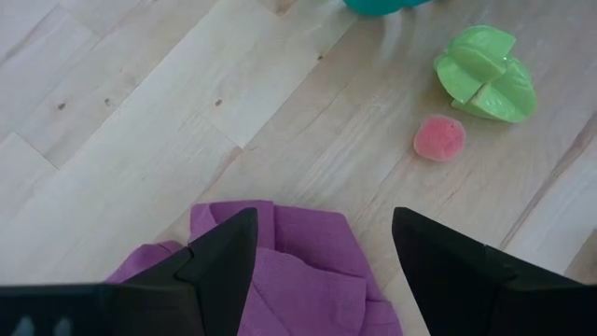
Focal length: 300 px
Input: Compute the up-down displacement of the purple cloth located at column 279, row 271 from the gripper's pointing axis in the gripper's frame. In centimetres, please. Tell me briefly.
Output: A correction of 4.4 cm down.
Input: right shift needed to reach the purple cloth located at column 279, row 271?
Output: No
Input: Depth of the purple cloth located at column 279, row 271 from the viewer, in centimetres? Tell me briefly.
Output: The depth is 15.2 cm.
